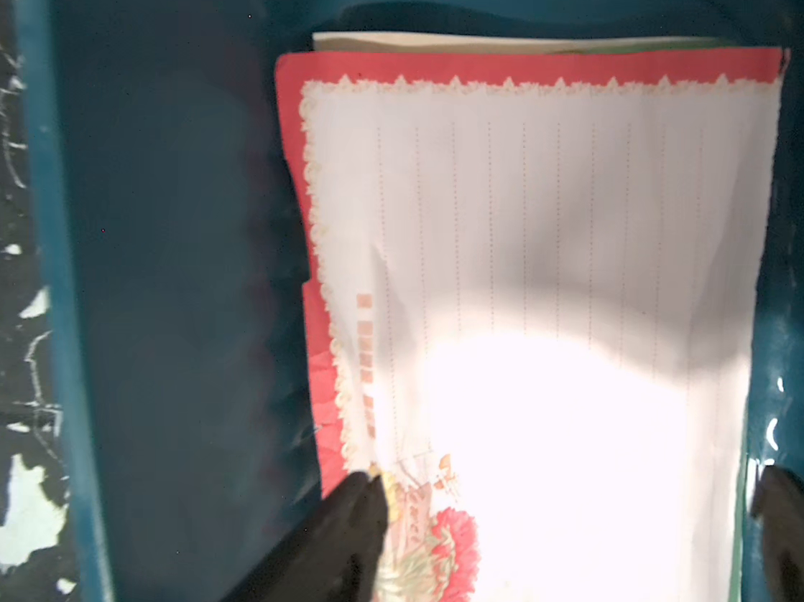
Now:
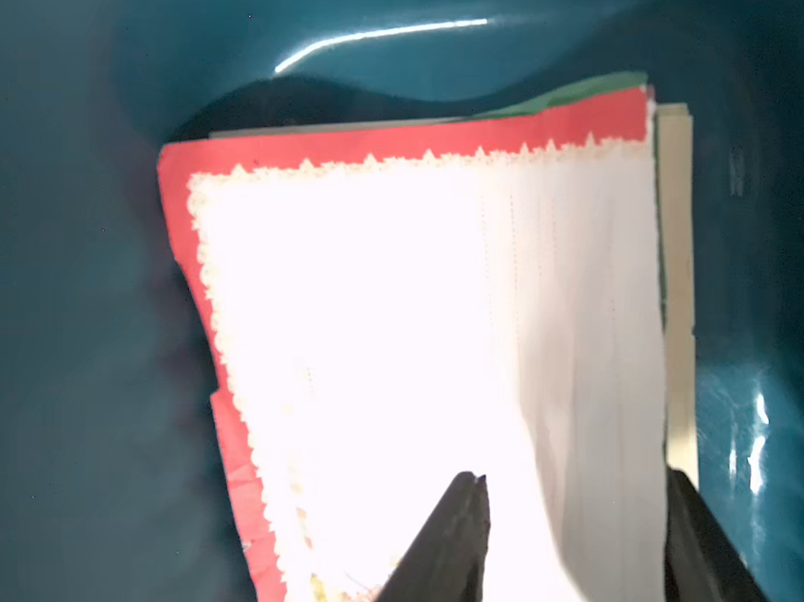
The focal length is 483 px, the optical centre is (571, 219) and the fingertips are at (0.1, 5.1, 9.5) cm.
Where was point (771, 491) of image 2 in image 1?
[789, 404]
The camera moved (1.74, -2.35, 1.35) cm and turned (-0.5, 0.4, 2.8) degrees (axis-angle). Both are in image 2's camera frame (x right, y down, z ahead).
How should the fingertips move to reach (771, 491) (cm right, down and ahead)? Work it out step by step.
Same point in image 1: (789, 404)
Lens distortion: small
With the camera's turn undone = (789, 404) rotated by (0.5, -0.4, -2.8) degrees = (793, 388)
Parallax in y = 388 - 491 = -103 px
Pixels from centre = 388 - 219 = 169 px
Depth = (focal length × move down - pixels from centre × move ahead) / parallax = (483 × (-2.35) - 169 × 1.35) / (-103) = (-1135.05 - 228.15) / (-103) = -1363.2 / (-103) = 13.2 cm
Right of the camera ≈ 5.5 cm
Down from the camera ≈ 6.9 cm
From the fingertips = (right, down, depth) - fingertips = (5.5, 6.9, 13.2) - (0.1, 5.1, 9.5) = (5.4, 1.8, 3.7) cm
Would the fingertips close on that exact spot? no
